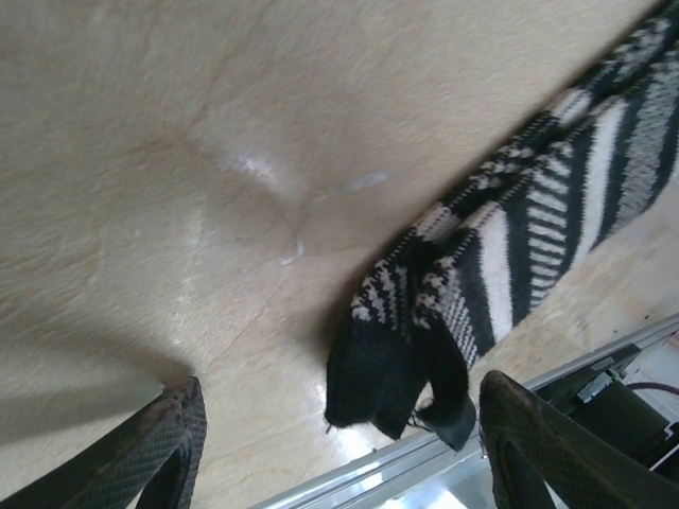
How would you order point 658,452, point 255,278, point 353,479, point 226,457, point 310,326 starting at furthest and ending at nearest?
point 658,452
point 353,479
point 226,457
point 310,326
point 255,278

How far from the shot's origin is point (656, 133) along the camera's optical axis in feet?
0.41

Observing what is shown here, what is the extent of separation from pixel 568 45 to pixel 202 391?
119 millimetres

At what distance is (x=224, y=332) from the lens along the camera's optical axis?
0.303 feet

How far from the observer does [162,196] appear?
66 mm

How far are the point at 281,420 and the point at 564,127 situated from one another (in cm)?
11.7

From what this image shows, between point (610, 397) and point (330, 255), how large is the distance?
0.39m

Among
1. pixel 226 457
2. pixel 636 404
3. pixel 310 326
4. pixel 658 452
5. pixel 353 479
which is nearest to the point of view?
pixel 310 326

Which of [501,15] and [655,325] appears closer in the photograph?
[501,15]

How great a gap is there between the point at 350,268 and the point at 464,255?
2.8cm

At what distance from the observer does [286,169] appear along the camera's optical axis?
7.5 cm

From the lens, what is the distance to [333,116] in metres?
0.07

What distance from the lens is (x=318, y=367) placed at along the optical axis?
0.12 meters

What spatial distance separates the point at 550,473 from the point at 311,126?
0.228 feet

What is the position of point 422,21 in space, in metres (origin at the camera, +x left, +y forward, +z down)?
(-0.015, 0.071, -0.040)

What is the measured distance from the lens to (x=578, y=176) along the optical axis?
115mm

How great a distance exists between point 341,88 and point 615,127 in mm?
84

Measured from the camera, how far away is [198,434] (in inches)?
3.60

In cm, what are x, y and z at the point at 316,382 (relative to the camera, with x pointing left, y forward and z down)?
(0.6, 12.8, 4.1)

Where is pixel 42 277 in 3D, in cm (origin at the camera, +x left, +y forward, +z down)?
(4.5, 6.3, 0.4)

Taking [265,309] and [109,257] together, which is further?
[265,309]

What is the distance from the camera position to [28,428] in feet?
0.26

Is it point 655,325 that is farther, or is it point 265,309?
point 655,325
